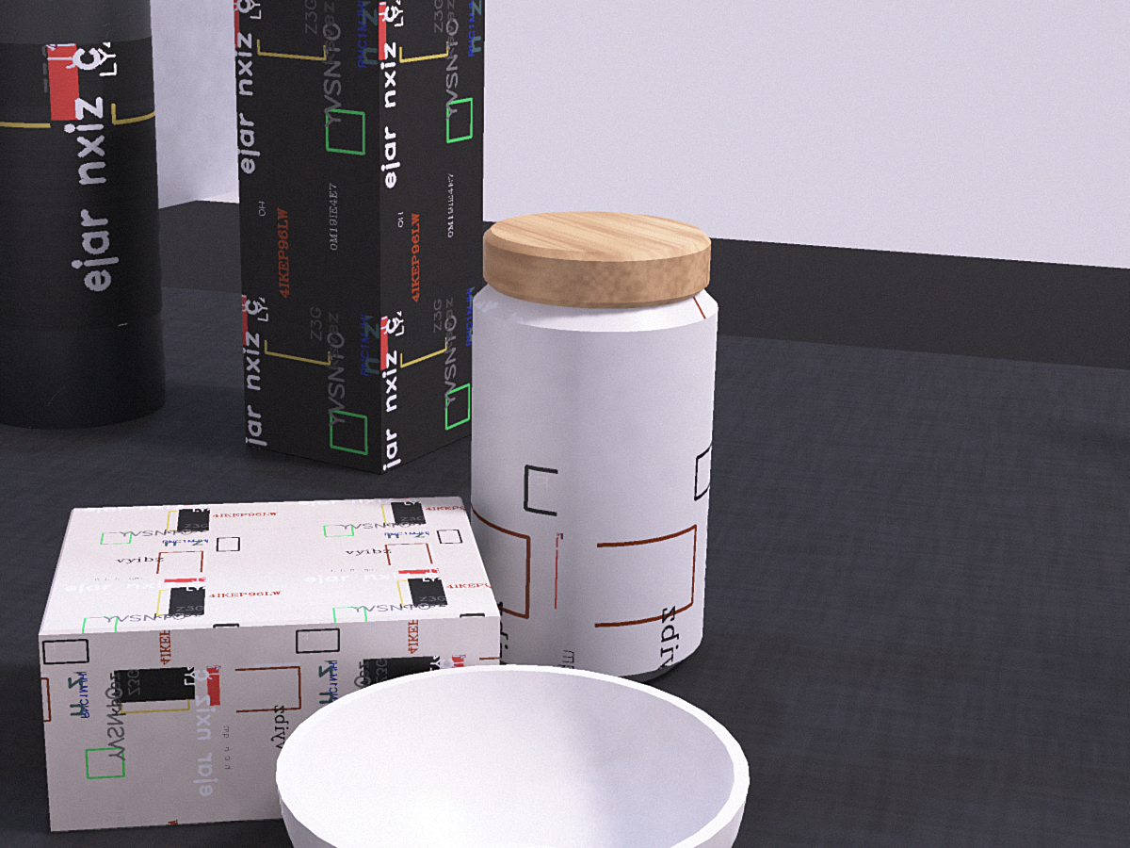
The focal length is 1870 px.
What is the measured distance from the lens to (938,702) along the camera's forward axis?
0.52 meters

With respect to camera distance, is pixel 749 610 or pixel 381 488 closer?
pixel 749 610

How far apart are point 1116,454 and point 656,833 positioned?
0.39 metres

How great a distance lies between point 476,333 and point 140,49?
0.28m

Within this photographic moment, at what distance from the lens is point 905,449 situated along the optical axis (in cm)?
73.9

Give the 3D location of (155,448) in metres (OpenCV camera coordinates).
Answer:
(-0.157, 0.010, 0.718)

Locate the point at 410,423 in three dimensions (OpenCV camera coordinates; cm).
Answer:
(-5.8, 0.0, 70.4)

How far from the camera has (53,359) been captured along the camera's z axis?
2.399ft

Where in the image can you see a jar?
(594, 438)

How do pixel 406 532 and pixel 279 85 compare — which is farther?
pixel 279 85

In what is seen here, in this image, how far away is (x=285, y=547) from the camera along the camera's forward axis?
1.561ft

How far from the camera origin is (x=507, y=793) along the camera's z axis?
1.429 feet

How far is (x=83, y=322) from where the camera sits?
730mm

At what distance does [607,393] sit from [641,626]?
2.67 inches

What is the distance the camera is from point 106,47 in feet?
2.32

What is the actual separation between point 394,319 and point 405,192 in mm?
46

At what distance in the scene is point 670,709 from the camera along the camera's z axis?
0.42 m
